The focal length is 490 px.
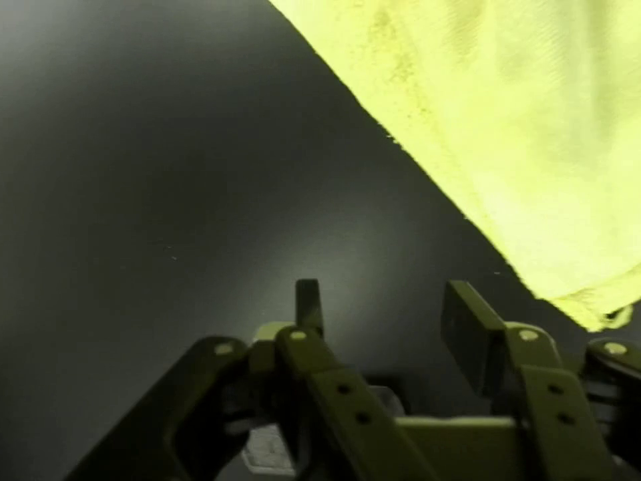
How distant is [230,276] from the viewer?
36.1cm

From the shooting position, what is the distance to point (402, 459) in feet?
0.25

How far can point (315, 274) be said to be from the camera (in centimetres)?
32.5

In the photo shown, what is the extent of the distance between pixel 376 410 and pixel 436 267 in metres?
0.20

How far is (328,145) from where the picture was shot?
0.29 metres

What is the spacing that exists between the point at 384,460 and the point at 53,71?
411 mm

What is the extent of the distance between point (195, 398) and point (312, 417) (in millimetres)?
25

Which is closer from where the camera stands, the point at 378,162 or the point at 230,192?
the point at 378,162

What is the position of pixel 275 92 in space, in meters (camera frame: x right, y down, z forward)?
(-0.027, -0.089, 0.295)

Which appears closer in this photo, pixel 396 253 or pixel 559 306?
pixel 559 306

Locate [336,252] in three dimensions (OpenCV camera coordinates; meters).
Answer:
(0.010, 0.007, 0.311)

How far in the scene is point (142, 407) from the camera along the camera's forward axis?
0.315 ft

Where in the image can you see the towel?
(565, 133)

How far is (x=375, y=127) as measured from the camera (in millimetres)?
274

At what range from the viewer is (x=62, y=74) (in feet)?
1.23

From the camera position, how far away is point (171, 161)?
13.85 inches

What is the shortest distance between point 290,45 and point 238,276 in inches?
6.39

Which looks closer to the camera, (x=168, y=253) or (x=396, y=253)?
(x=396, y=253)
